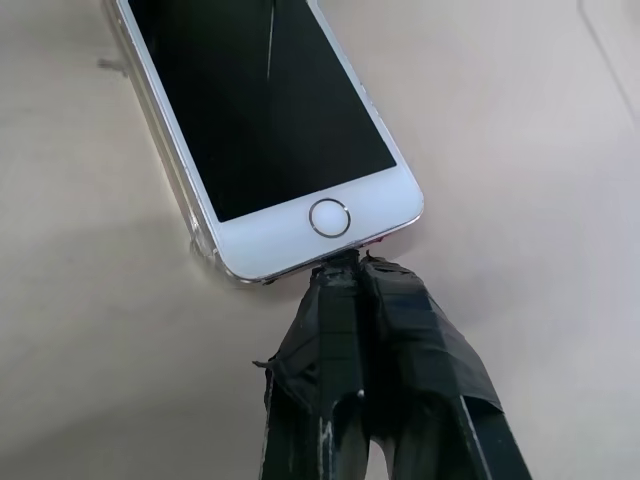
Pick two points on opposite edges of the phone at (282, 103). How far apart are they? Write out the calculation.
Physical span ≈ 6.2 cm
Endpoints: (160, 151), (355, 75)
Span in the image = √((355 − 160)² + (151 − 75)²) = 209 px
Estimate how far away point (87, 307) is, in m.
0.09
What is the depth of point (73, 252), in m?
0.09
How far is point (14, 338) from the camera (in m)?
0.09
